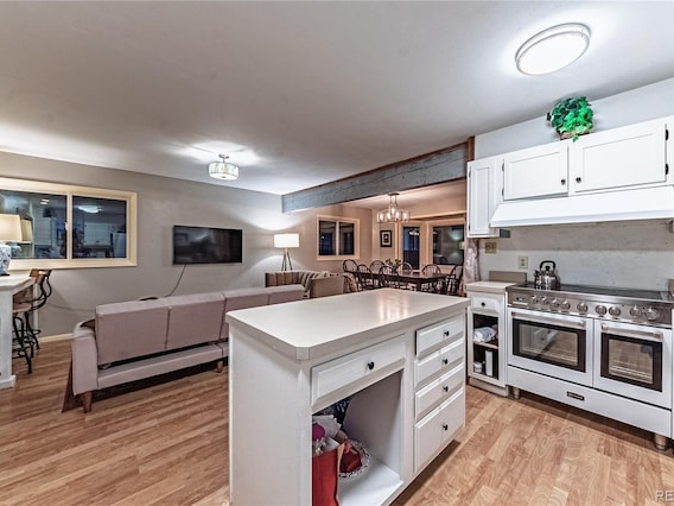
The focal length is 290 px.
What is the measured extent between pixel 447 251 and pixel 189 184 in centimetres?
617

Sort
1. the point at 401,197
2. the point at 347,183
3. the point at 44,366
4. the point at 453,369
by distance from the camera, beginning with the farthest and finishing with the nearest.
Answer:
1. the point at 401,197
2. the point at 347,183
3. the point at 44,366
4. the point at 453,369

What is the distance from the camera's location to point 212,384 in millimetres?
2748

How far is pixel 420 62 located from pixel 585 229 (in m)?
1.89

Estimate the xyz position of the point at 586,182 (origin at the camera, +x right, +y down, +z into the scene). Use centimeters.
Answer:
(183, -52, 204)

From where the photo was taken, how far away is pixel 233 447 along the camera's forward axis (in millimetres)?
1408

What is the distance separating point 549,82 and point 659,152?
2.68ft

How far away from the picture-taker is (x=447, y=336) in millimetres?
1605

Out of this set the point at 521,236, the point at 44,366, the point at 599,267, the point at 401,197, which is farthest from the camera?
the point at 401,197

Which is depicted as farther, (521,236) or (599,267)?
(521,236)

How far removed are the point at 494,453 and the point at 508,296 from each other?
3.76 feet

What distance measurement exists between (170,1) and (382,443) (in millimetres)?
2360

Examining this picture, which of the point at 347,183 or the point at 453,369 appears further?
the point at 347,183

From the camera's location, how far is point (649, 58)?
5.58ft

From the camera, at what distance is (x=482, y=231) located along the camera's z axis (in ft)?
8.69

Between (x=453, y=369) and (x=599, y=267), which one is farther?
(x=599, y=267)

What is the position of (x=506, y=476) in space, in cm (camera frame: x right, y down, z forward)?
(93, 122, 155)

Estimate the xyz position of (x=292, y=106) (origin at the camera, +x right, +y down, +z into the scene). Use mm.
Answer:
(-355, -1204, 2434)

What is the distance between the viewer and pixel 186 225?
520 centimetres

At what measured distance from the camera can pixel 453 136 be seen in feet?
9.65

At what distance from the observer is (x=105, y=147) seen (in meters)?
3.59

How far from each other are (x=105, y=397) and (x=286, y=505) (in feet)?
7.64

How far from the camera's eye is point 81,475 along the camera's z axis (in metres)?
1.68
